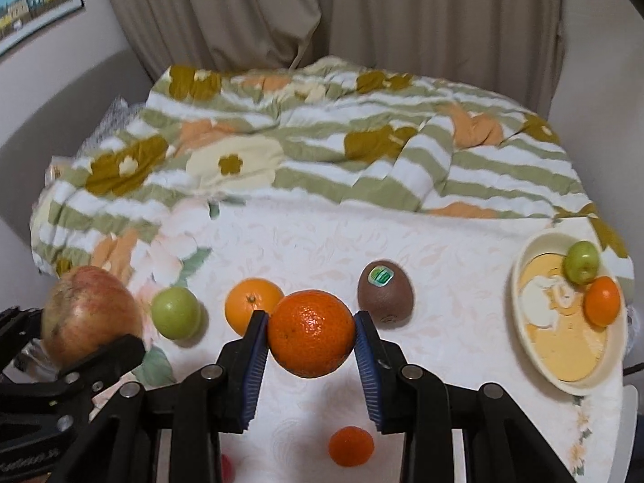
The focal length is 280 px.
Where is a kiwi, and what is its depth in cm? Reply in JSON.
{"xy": [385, 294], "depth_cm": 22.9}
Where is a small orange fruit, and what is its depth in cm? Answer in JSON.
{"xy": [351, 446], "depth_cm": 17.0}
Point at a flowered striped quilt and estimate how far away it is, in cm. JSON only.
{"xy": [308, 152], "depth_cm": 68.6}
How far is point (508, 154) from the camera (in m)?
0.632
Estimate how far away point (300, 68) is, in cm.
109.7
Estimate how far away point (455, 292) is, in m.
0.258
